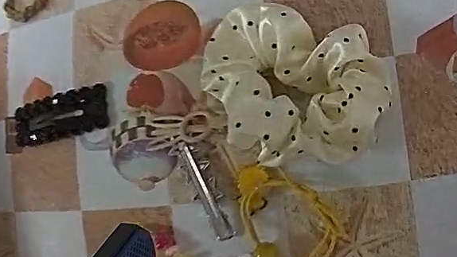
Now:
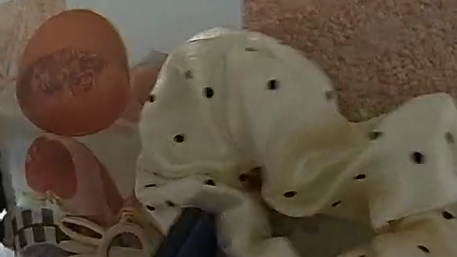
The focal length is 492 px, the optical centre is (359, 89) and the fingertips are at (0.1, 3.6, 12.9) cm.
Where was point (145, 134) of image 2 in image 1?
[207, 57]
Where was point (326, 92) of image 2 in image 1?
[305, 24]
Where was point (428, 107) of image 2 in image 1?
[351, 27]
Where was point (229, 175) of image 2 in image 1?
[254, 66]
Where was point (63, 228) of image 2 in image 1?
[152, 124]
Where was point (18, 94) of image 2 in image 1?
[124, 51]
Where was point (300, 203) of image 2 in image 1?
[292, 77]
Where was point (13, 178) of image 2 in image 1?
[116, 103]
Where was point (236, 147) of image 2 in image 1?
[258, 50]
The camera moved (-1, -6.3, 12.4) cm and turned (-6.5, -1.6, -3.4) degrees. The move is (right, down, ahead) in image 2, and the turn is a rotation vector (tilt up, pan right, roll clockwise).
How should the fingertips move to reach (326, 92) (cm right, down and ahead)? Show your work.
Match in image 1: (305, 24)
Lens distortion: small
With the camera's turn undone = (305, 24) rotated by (6.5, 1.6, 3.4) degrees = (324, -36)
Parallax in y = -36 - 92 = -128 px
Pixels from centre = -36 - 89 = -125 px
Depth = (focal length * move down - pixels from centre * move ahead) / parallax = (492 * (-6.3) - (-125) * 12.4) / (-128) = (-3099.6 - (-1550)) / (-128) = -1549.6 / (-128) = 12.1 cm
Right of the camera = (x - centre x) * depth / focal length = (326 - 359) * 12.1 / 492 = -0.8 cm
Down from the camera = (y - centre y) * depth / focal length = (92 - 89) * 12.1 / 492 = 0.1 cm
From the fingertips = (right, down, depth) - fingertips = (-0.8, 0.1, 12.1) - (0.1, 3.6, 12.9) = (-0.9, -3.5, -0.8) cm
Would closing now pinch that exact spot? no
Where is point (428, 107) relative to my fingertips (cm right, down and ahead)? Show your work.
Match in image 1: (351, 27)
Lens distortion: small
With the camera's turn undone = (351, 27) rotated by (6.5, 1.6, 3.4) degrees = (370, -31)
Parallax in y = -31 - 107 = -138 px
Pixels from centre = -31 - 89 = -120 px
Depth = (focal length * move down - pixels from centre * move ahead) / parallax = (492 * (-6.3) - (-120) * 12.4) / (-138) = (-3099.6 - (-1488)) / (-138) = -1611.6 / (-138) = 11.7 cm
Right of the camera = (x - centre x) * depth / focal length = (428 - 359) * 11.7 / 492 = 1.6 cm
Down from the camera = (y - centre y) * depth / focal length = (107 - 89) * 11.7 / 492 = 0.4 cm
From the fingertips = (right, down, depth) - fingertips = (1.6, 0.4, 11.7) - (0.1, 3.6, 12.9) = (1.5, -3.2, -1.2) cm
Would closing now pinch that exact spot? no
